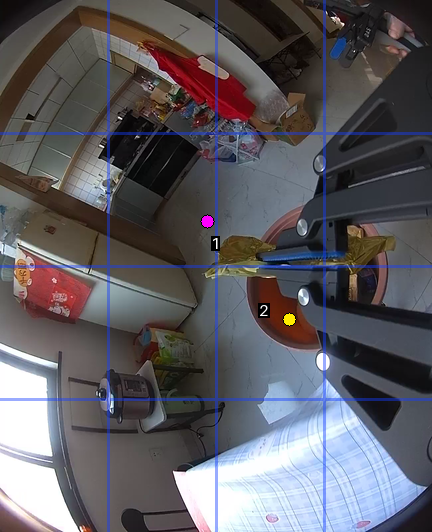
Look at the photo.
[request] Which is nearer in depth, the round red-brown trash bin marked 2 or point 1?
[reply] The round red-brown trash bin marked 2
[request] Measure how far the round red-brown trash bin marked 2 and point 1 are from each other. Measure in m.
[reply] Approx. 1.6 m
